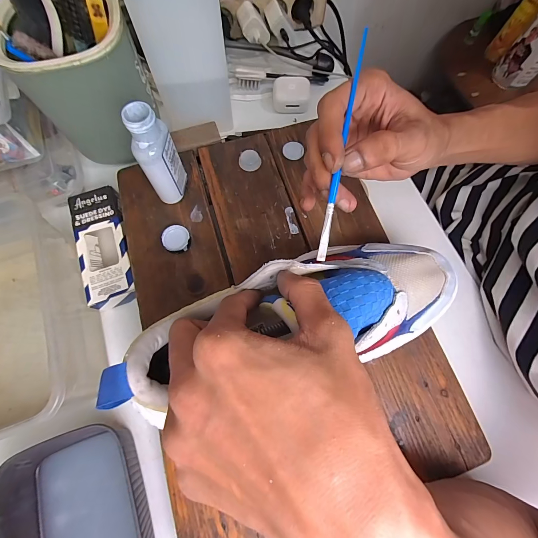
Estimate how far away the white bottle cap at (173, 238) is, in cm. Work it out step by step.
Edge pixels: (160, 238), (190, 238)
Physical size ~ 3.2 cm
Size in the image = 190 - 160 = 30 px
Focal length ~ 280 px
Distance from the camera = focal length * physical size / size in the image = 280 * 3.2 / 30 = 29.9 cm
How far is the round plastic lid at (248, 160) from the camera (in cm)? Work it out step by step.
Edge pixels: (238, 160), (261, 160)
Physical size ~ 2.9 cm
Size in the image = 261 - 238 = 23 px
Distance from the camera = focal length * physical size / size in the image = 280 * 2.9 / 23 = 35.3 cm
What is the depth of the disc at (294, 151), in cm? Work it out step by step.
Edge pixels: (282, 151), (304, 151)
Physical size ~ 2.8 cm
Size in the image = 304 - 282 = 22 px
Distance from the camera = focal length * physical size / size in the image = 280 * 2.8 / 22 = 35.6 cm
